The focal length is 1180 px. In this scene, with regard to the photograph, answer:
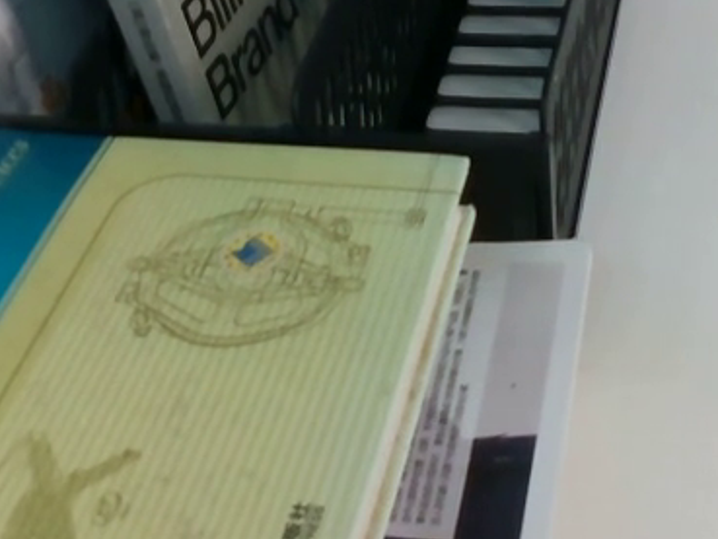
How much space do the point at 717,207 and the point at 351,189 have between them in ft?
0.67

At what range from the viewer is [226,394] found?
0.29 metres

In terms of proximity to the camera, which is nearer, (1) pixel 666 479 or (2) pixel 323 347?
(2) pixel 323 347

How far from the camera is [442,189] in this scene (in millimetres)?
334

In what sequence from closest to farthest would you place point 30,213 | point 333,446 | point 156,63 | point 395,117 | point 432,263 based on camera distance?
1. point 333,446
2. point 432,263
3. point 30,213
4. point 156,63
5. point 395,117

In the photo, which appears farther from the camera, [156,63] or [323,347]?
[156,63]

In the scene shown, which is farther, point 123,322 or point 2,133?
point 2,133

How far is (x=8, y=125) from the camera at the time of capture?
0.39 metres

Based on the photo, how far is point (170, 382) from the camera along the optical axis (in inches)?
11.76

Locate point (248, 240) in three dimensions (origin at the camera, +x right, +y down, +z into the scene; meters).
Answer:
(-0.031, -0.008, 0.331)

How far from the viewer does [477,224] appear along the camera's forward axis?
404 mm

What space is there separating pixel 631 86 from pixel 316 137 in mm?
230

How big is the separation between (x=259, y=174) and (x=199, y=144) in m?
0.03

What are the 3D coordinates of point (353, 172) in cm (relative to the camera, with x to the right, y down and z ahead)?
(-0.2, -2.8, 34.5)

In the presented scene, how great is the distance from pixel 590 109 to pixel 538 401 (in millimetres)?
190

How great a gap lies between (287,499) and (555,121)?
187 millimetres

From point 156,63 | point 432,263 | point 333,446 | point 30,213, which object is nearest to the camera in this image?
point 333,446

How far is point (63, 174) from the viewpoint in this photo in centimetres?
36.4

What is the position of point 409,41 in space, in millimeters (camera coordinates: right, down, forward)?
(23, -101, 530)

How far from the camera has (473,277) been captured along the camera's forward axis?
1.316 feet

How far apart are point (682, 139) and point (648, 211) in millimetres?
48

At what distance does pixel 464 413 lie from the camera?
36.2cm

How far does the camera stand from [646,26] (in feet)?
1.87
